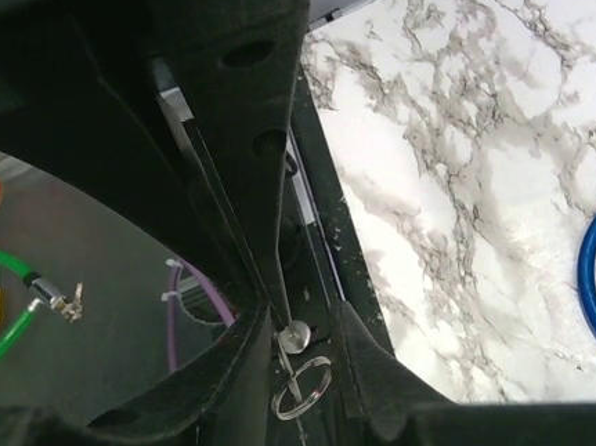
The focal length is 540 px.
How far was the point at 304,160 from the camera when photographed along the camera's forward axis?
1.778 ft

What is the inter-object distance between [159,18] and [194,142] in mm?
34

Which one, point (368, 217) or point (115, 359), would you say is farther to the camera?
point (115, 359)

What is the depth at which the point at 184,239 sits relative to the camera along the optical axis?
12.8 cm

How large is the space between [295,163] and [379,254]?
13.4cm

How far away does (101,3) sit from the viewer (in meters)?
0.080

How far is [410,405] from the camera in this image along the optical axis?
0.075 m

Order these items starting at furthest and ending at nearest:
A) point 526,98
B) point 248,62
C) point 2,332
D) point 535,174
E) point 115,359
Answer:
point 2,332 > point 115,359 > point 526,98 > point 535,174 > point 248,62

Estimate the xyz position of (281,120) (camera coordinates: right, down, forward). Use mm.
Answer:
(-3, -20, 108)

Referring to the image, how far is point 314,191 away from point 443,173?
0.123m

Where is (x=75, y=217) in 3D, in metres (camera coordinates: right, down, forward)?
(-0.254, -0.006, 0.631)

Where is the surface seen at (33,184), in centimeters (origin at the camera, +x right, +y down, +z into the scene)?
(-32.6, -4.7, 68.4)

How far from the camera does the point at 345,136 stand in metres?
0.531

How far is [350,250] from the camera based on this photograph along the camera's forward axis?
48.4cm

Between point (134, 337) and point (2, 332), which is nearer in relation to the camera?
point (134, 337)

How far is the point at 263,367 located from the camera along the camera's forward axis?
0.429 ft

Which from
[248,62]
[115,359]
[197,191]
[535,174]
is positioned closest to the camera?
[248,62]

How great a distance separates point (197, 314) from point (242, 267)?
383mm

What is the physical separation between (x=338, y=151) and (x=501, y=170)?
0.154 meters

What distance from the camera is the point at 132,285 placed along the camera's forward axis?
55.7 centimetres

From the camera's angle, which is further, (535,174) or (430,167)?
(430,167)

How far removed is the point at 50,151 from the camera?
0.088 m

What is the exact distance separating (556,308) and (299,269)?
0.214 m
